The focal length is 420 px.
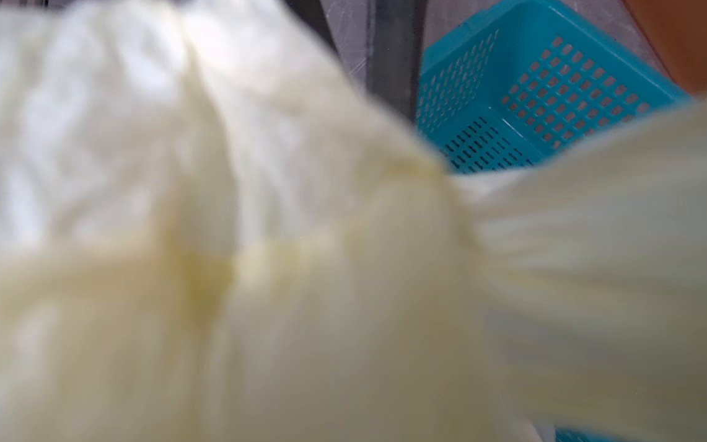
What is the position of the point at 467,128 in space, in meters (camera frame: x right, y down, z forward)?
(0.113, -0.092, 0.477)

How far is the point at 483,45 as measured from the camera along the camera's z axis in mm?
411

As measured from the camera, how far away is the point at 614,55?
0.41 m

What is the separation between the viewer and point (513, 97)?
473mm

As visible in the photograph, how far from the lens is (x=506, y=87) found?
0.47m

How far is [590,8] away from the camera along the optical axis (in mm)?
594

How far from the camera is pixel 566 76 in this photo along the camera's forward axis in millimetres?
434

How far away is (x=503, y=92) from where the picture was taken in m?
0.48

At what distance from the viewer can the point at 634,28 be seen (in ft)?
1.95

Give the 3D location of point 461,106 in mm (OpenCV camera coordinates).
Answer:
(106, -113, 470)

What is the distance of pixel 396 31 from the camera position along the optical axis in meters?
0.08
